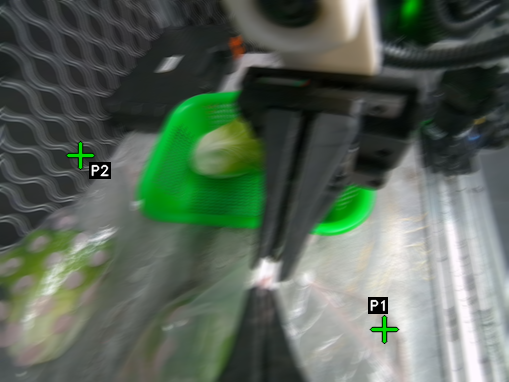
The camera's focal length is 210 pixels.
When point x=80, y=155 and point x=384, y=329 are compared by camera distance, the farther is point x=80, y=155.
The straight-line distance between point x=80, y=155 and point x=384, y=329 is 0.70 meters.
